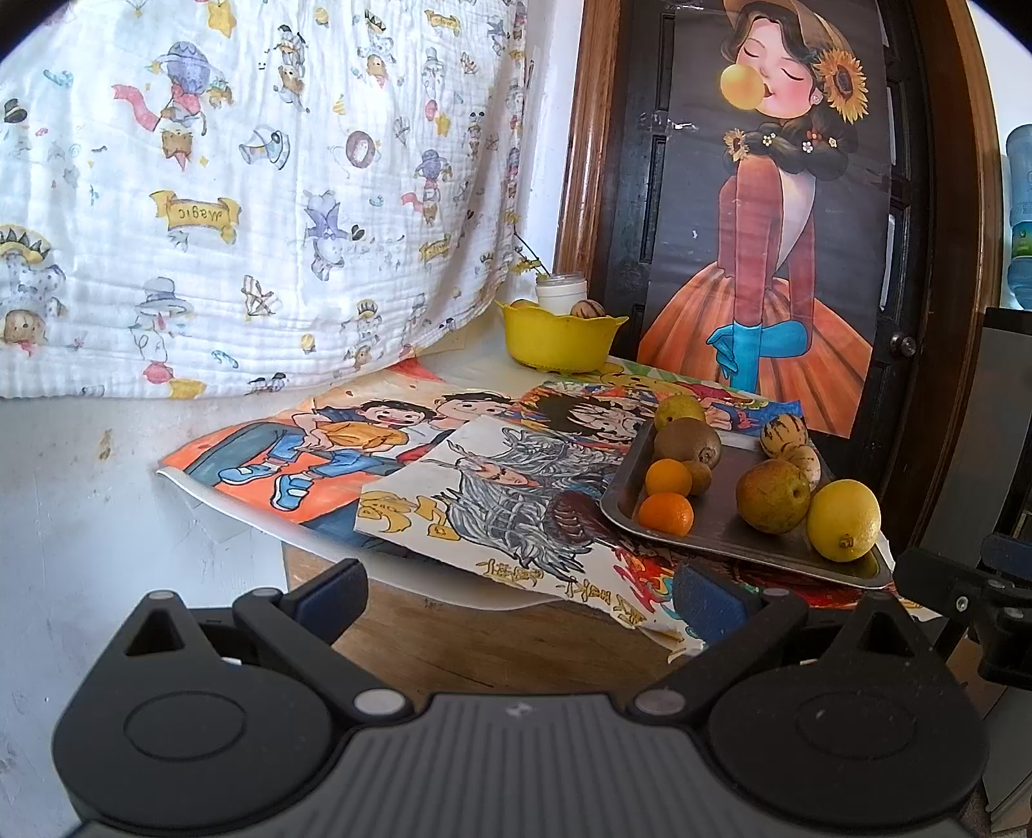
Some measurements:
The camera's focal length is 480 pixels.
(1) Looking at this photo, what's the depth of the brownish pear?
Solution: 11.0 inches
(2) Now find how far the white jar seen at (562, 291) is from the printed cloth seen at (258, 194).
Solution: 20.0 inches
(3) What distance separates the printed cloth from the camera?
Solution: 10.3 inches
(4) How wide must the gripper open to fit around the white jar?
Solution: 3.1 inches
(5) What distance separates the yellow bowl from the camera?
Solution: 27.3 inches
(6) What distance separates the girl poster from the camera?
Solution: 35.5 inches
(7) How much distance separates the camera from the lemon?
Solution: 9.7 inches
